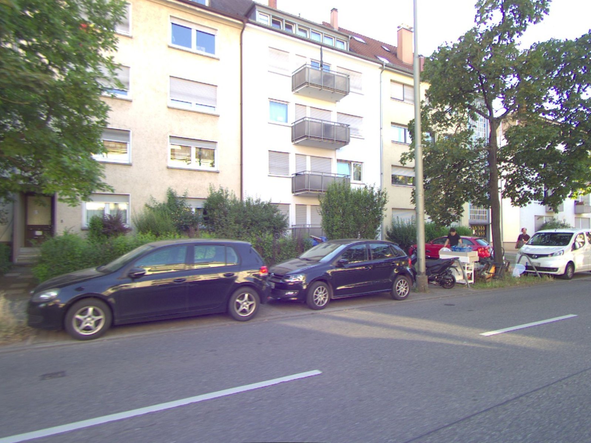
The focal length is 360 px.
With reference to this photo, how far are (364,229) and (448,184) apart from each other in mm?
3450

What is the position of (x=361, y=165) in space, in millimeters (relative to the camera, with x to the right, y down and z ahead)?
(4164, -3417, 23187)

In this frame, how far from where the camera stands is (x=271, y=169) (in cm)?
1987

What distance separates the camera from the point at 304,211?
20.9 metres

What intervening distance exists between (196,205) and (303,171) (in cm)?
649

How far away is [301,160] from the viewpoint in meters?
20.9

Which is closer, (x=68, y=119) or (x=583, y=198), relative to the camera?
(x=68, y=119)

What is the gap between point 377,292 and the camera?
9.83 m

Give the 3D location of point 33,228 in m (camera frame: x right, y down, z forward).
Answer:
(-10.81, 0.27, 14.76)

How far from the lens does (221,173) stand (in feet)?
59.7

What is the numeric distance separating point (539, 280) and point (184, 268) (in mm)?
11977

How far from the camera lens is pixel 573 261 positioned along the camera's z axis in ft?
45.9

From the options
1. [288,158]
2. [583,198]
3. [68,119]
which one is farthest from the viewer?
[583,198]

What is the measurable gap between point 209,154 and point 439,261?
12.1 m

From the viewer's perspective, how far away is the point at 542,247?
1378 centimetres

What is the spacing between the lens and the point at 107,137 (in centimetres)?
1557

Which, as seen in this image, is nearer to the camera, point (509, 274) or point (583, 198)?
point (509, 274)

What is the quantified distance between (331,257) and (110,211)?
11865 mm

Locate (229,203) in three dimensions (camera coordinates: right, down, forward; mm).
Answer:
(-2761, -710, 15045)

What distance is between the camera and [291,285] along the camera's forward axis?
7689mm

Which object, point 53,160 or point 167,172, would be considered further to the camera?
point 167,172

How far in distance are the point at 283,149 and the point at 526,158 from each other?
452 inches

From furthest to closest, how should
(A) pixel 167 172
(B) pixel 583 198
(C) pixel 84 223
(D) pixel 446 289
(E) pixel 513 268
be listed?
(B) pixel 583 198 > (A) pixel 167 172 > (C) pixel 84 223 > (E) pixel 513 268 > (D) pixel 446 289
